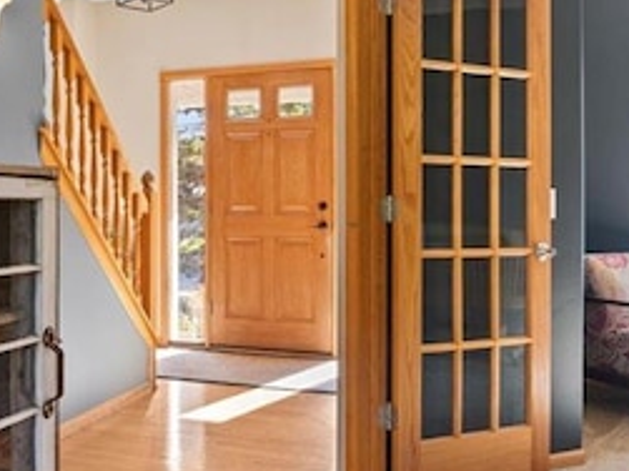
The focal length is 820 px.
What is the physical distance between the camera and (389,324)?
10.3 feet

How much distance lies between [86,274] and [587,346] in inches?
106

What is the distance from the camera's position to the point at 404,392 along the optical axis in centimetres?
314

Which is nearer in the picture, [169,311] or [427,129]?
[427,129]

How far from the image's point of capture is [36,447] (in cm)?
238

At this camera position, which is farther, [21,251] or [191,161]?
[191,161]

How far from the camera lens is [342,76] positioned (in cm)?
314

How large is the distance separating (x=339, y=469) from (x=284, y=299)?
3.21 meters

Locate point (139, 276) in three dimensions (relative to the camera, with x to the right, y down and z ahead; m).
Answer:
(-1.06, 0.25, 4.85)

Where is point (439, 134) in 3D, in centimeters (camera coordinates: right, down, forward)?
(45, -39, 327)

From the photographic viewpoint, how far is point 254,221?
639 cm

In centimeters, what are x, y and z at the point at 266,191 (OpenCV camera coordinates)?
(-39, -34, 637)

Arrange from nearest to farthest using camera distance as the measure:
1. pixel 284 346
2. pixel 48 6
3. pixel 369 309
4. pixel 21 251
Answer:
pixel 21 251, pixel 369 309, pixel 48 6, pixel 284 346

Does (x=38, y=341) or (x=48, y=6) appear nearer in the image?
(x=38, y=341)

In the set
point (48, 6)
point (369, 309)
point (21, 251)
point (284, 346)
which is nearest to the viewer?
point (21, 251)

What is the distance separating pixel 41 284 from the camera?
238cm

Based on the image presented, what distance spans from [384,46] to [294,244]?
3361 mm

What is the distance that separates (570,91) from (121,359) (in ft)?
8.52

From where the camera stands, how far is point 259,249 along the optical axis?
21.0 feet

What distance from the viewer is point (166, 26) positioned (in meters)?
6.49

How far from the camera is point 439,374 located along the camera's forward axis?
10.8ft

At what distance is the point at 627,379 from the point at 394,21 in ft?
8.07

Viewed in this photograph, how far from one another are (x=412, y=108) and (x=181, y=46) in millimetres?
3786
